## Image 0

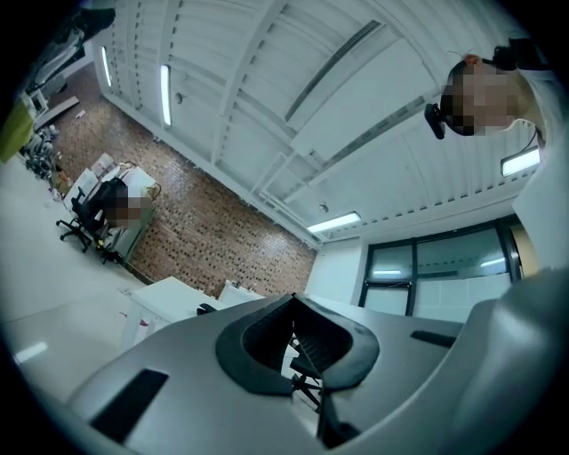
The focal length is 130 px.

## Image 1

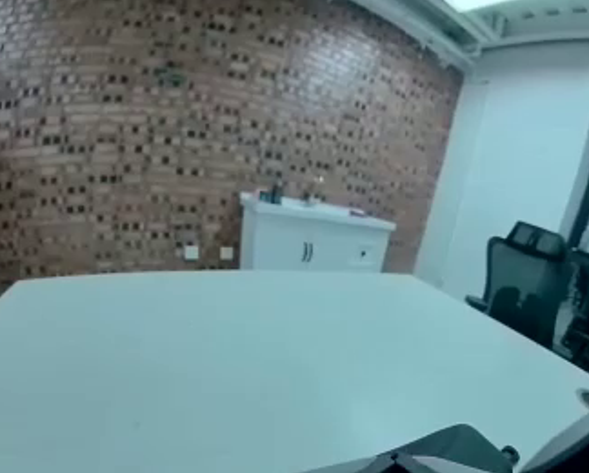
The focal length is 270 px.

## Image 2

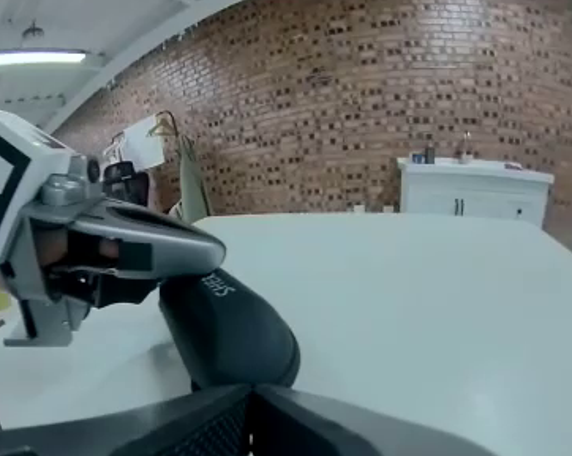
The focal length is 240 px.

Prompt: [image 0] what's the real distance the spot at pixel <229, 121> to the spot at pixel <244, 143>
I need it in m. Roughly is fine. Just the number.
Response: 0.5

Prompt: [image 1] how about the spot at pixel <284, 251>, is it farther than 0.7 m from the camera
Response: yes

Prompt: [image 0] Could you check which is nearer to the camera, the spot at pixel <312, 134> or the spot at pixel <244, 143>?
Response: spot at pixel <312, 134>

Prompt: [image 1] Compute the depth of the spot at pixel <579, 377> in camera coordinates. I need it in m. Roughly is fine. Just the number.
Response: 0.2

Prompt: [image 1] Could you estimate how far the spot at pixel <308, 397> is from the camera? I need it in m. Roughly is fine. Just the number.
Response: 0.2

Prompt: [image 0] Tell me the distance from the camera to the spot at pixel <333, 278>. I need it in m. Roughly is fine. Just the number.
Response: 2.7

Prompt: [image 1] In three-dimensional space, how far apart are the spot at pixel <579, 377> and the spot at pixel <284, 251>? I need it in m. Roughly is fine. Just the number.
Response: 1.6

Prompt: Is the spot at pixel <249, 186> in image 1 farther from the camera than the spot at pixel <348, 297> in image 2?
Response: yes

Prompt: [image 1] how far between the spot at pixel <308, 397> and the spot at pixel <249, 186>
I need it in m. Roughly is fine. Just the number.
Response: 1.9

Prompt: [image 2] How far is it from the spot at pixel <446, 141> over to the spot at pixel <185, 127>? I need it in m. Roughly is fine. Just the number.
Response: 2.4

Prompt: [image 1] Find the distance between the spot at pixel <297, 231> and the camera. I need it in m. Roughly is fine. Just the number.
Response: 1.7

